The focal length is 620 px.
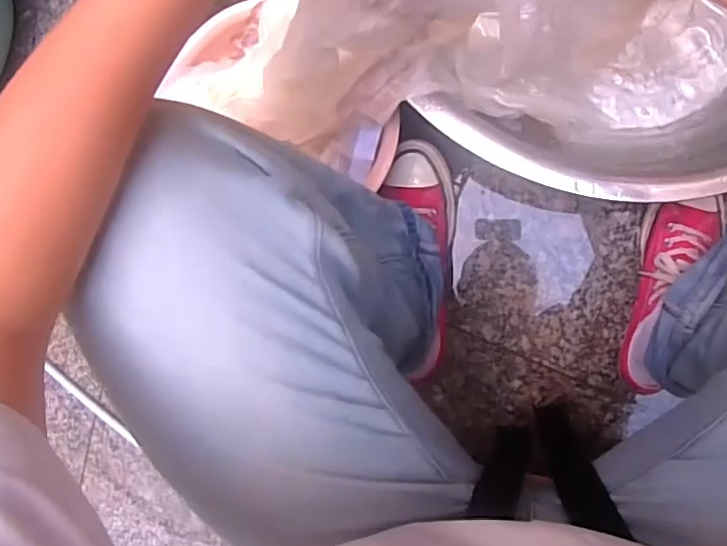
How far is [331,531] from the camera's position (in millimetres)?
328

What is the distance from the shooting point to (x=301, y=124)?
1.719ft

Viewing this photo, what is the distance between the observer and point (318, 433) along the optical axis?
0.315 m

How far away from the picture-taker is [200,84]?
1.812ft

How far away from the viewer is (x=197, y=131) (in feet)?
0.942

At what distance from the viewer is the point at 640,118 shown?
1.780ft

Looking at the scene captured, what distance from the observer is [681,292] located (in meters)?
0.506

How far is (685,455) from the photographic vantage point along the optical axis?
13.28 inches

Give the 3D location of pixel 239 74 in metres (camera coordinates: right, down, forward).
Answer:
(-0.119, -0.180, 0.543)

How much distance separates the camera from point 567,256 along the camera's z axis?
2.129 ft
